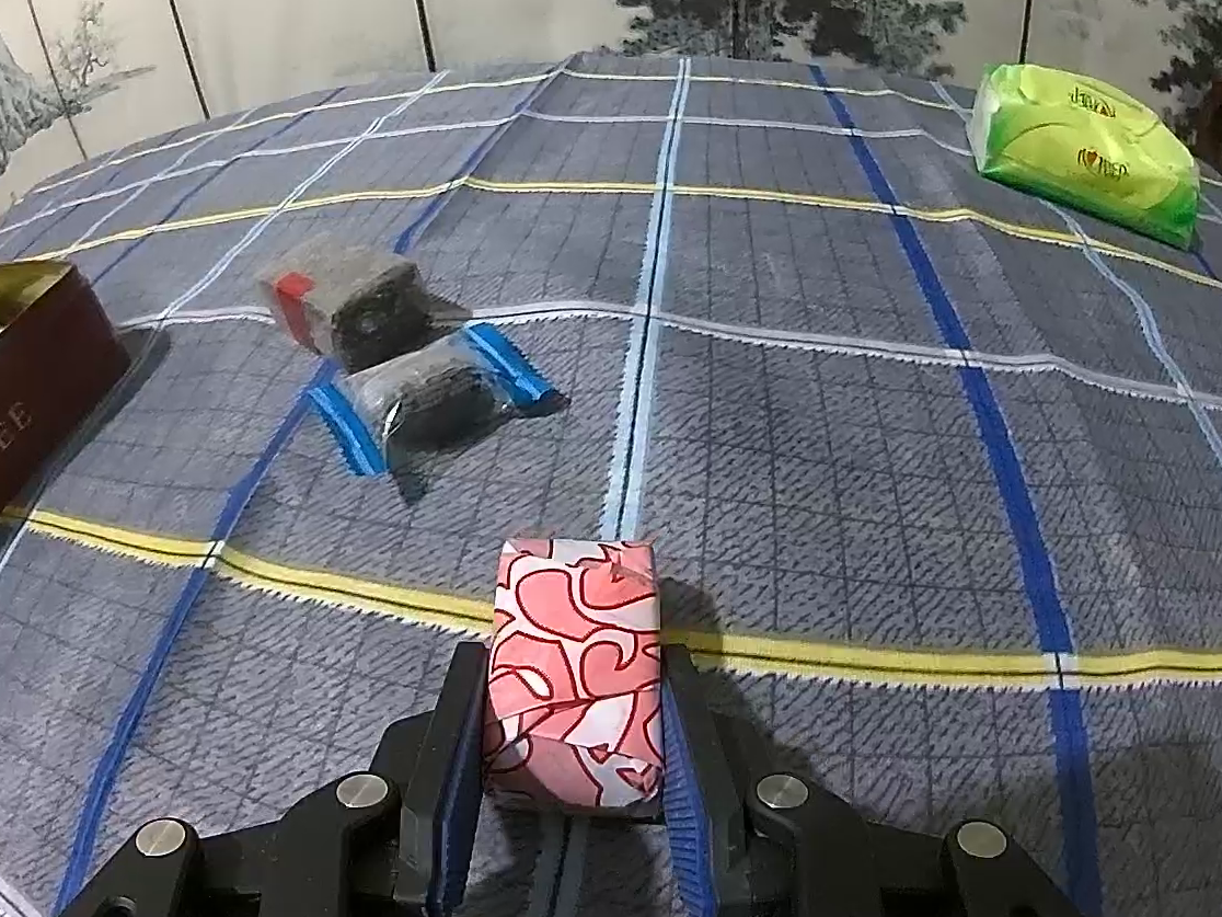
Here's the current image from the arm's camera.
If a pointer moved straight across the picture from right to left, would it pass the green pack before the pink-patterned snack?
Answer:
yes
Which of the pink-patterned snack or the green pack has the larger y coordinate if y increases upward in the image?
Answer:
the green pack
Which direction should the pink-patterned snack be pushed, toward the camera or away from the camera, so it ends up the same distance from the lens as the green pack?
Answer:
away from the camera
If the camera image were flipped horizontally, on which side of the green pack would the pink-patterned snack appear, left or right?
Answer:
right
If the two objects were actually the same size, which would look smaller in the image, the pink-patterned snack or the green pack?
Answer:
the green pack
